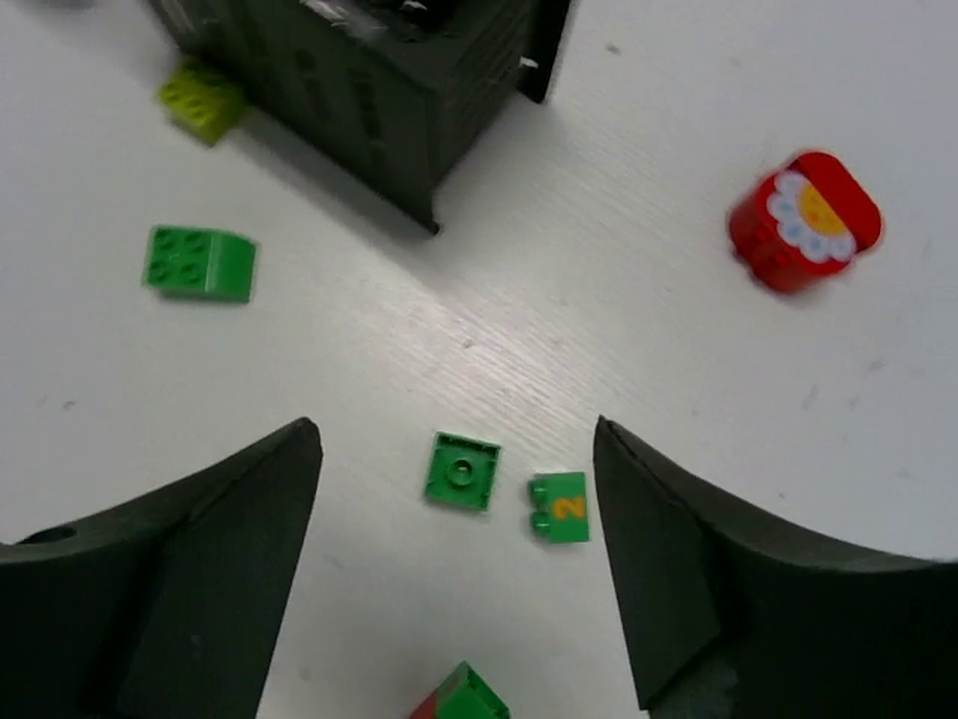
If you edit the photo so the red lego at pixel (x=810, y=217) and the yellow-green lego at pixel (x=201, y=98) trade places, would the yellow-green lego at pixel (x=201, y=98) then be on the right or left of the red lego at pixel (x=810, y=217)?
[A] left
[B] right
B
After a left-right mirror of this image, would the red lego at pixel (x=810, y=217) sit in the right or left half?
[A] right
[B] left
B
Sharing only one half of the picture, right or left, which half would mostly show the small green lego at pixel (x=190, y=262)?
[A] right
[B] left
B
